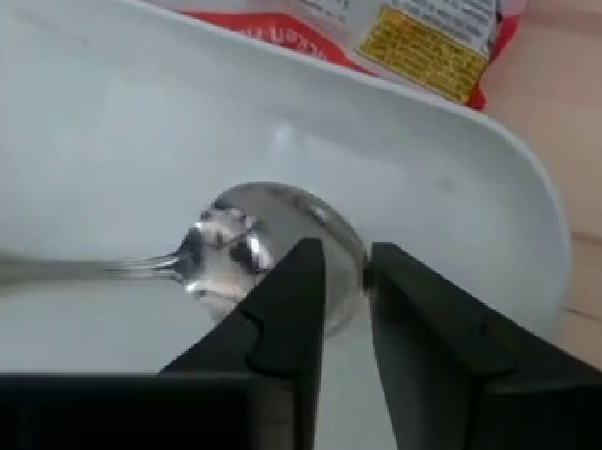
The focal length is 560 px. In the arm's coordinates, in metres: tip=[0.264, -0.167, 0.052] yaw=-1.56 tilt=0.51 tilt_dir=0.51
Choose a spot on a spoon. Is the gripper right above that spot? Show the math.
Spoon: pixel (265, 215)
Where the gripper would land: (386, 247)
Error right in the image ≈ -0.032 m
Error up in the image ≈ 0.009 m
Image right, in the arm's axes = (cos(yaw), sin(yaw)) = (cos(-1.56), sin(-1.56)) = (0.011, -1.000)
Image up, in the arm's axes = (-sin(yaw), cos(yaw)) = (1.000, 0.011)
Move = error right · image right + error up · image up = -0.032 · (0.011, -1.000) + 0.009 · (1.000, 0.011) = (0.009, 0.032) m
New position = tip + move = (0.264, -0.167) + (0.009, 0.032) = (0.273, -0.135) m
Length of the move = √(0.009² + 0.032²) = 0.033 m
Lined up (within 0.02 m)? 0.033 ≥ 0.02, so no
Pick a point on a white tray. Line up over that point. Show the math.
White tray: pixel (52, 115)
Where the gripper would land: (386, 247)
Error right in the image ≈ -0.117 m
Error up in the image ≈ 0.045 m
Image right, in the arm's axes = (cos(yaw), sin(yaw)) = (cos(-1.56), sin(-1.56)) = (0.011, -1.000)
Image up, in the arm's axes = (-sin(yaw), cos(yaw)) = (1.000, 0.011)
Move = error right · image right + error up · image up = -0.117 · (0.011, -1.000) + 0.045 · (1.000, 0.011) = (0.044, 0.117) m
New position = tip + move = (0.264, -0.167) + (0.044, 0.117) = (0.308, -0.050) m
Length of the move = √(0.044² + 0.117²) = 0.125 m
Lined up before moving (within 0.02 m)? 0.125 ≥ 0.02, so no
